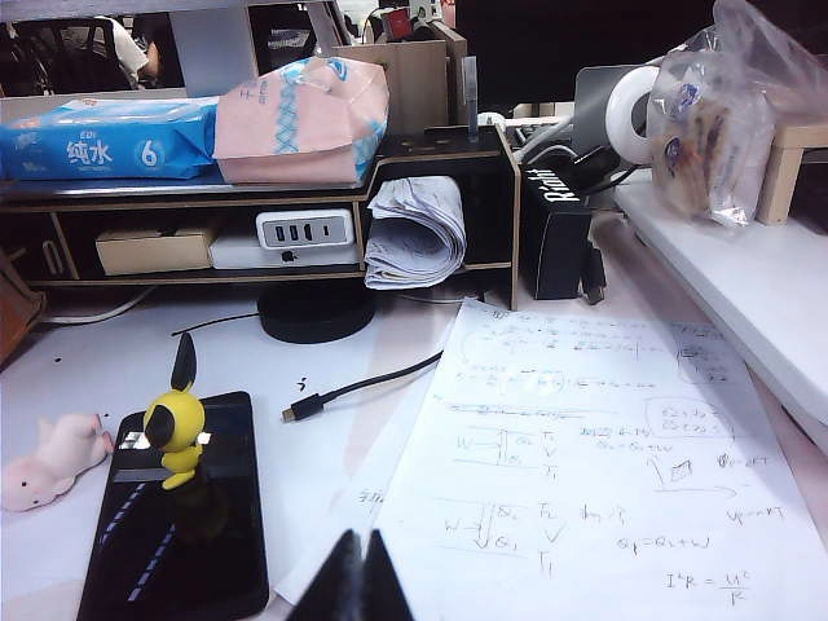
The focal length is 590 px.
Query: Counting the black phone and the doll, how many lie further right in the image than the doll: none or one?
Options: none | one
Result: one
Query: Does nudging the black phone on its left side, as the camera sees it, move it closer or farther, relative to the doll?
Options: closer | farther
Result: farther
